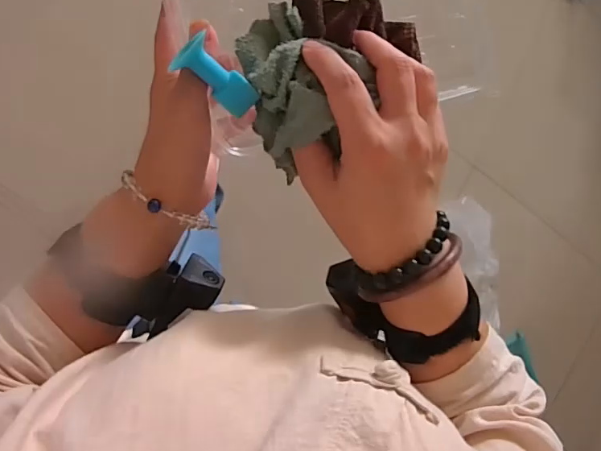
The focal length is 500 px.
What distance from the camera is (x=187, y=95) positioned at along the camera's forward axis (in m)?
0.269

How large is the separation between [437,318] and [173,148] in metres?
0.193

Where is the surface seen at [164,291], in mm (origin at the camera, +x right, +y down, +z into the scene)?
(-88, 43, 310)

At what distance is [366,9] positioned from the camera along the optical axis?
0.262 metres

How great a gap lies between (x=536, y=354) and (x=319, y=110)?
1542 mm

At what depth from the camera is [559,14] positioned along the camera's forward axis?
1.326m

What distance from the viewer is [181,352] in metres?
0.241

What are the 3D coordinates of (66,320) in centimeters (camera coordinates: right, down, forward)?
(-14.6, 6.0, 28.1)

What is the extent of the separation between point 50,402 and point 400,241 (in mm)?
205

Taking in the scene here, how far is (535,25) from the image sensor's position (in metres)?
1.339

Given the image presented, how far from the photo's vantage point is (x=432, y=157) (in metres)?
0.271

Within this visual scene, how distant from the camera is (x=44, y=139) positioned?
51.56 inches

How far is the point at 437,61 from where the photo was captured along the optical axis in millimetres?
314

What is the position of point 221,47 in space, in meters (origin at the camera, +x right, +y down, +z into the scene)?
(-0.046, -0.104, 0.274)

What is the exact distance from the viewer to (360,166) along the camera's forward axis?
25.7 cm
